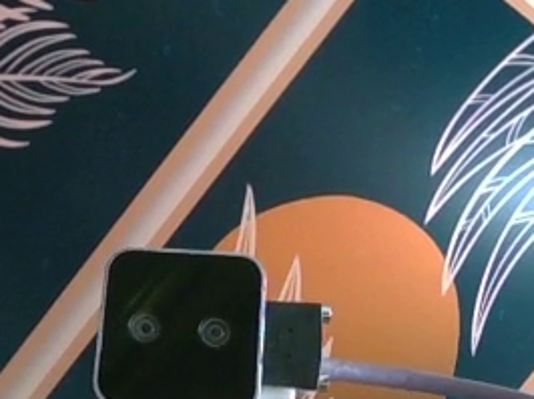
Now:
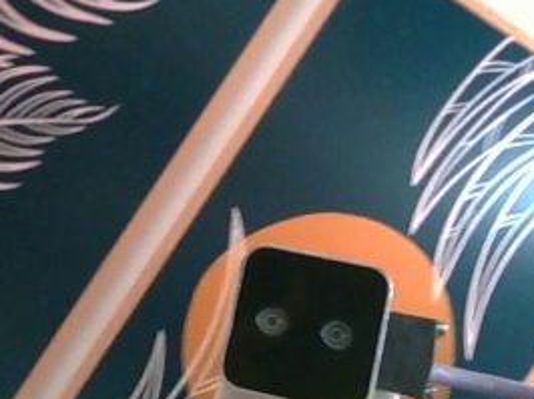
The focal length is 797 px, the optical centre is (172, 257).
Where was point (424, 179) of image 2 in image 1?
[442, 169]
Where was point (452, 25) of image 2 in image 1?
[484, 14]
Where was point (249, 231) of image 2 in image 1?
[261, 209]
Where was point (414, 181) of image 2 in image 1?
[432, 171]
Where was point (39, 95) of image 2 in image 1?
[55, 52]
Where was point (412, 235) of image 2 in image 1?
[426, 226]
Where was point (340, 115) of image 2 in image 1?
[362, 97]
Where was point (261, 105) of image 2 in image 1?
[284, 80]
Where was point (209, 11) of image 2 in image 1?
out of view
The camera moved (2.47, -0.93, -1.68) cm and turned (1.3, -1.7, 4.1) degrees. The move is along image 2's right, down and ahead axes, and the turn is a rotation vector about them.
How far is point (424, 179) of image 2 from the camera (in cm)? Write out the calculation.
Same point in image 1: (442, 169)
Lens distortion: small
Corrected for the turn = (442, 169) rotated by (-1.3, 1.7, -4.1) degrees = (461, 166)
Shift in x = 461 − 424 = 37 px
Pixels from centre = 461 − 172 = 289 px
Depth = (focal length × move right − pixels from centre × move ahead) ÷ shift = (797 × 2.47 − 289 × (-1.68)) ÷ 37 = (1968.59 − (-485.52)) ÷ 37 = 2454.11 ÷ 37 = 66.3 cm
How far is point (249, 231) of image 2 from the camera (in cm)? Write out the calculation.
Same point in image 1: (261, 209)
Lens distortion: small
Corrected for the turn = (261, 209) rotated by (-1.3, 1.7, -4.1) degrees = (282, 220)
Shift in x = 282 − 249 = 33 px
Pixels from centre = 282 − 172 = 110 px
Depth = (focal length × move right − pixels from centre × move ahead) ÷ shift = (797 × 2.47 − 110 × (-1.68)) ÷ 33 = (1968.59 − (-184.8)) ÷ 33 = 2153.39 ÷ 33 = 65.3 cm
